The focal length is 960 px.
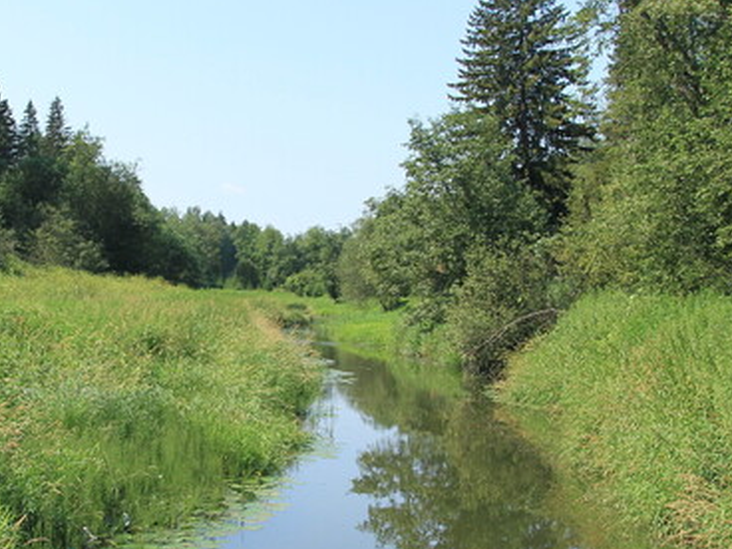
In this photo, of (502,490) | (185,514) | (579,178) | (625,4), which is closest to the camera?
(185,514)

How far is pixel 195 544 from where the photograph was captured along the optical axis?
9912 millimetres

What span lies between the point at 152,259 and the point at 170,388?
170 ft

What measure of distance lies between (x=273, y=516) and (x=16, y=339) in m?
6.00

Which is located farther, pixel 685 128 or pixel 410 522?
pixel 685 128

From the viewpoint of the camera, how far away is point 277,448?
49.0 feet

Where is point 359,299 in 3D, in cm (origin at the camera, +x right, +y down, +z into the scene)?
(-64, 199, 7227)

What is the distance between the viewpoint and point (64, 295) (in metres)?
25.4

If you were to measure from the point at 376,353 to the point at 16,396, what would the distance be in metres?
32.0

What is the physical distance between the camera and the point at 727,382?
34.9 feet

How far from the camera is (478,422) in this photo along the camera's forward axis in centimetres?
2029

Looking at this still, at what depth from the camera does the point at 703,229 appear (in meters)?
19.7

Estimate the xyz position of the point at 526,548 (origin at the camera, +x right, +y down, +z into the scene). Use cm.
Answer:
(179, 310, 1078)

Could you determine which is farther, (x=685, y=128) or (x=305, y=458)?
(x=685, y=128)

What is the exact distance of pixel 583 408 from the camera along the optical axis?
15947 millimetres

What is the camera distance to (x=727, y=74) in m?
20.2

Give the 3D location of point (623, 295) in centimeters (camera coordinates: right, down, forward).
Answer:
(552, 50, 2125)

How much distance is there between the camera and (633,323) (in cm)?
1750

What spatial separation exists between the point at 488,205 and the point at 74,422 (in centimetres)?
2163

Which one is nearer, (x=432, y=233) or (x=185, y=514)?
(x=185, y=514)

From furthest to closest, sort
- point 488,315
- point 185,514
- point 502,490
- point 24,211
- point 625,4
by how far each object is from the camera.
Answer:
point 24,211, point 488,315, point 625,4, point 502,490, point 185,514

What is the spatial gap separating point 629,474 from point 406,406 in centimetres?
1188

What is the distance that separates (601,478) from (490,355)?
13.4 meters
